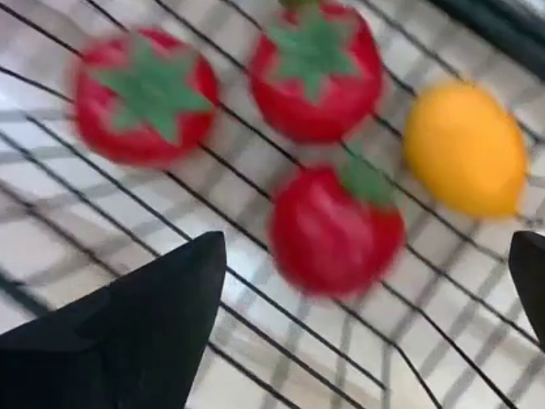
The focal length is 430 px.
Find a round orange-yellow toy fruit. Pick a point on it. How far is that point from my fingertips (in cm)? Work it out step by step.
Where the fingertips would meet: at (378, 254), depth ≈ 10.9 cm
Round orange-yellow toy fruit: at (465, 150), depth ≈ 20.1 cm
Ahead = object depth - fingertip depth = 20.1 - 10.9 = 9.2 cm
Right of the fingertips ≈ 5.0 cm
Down from the fingertips ≈ -3.3 cm
Total distance = sqrt(ahead^2 + right^2 + down^2) = sqrt(9.2^2 + 5.0^2 + (-3.3)^2) = 11.0 cm
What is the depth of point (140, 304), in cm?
6.9
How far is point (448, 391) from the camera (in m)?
0.26
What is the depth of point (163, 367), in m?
0.07
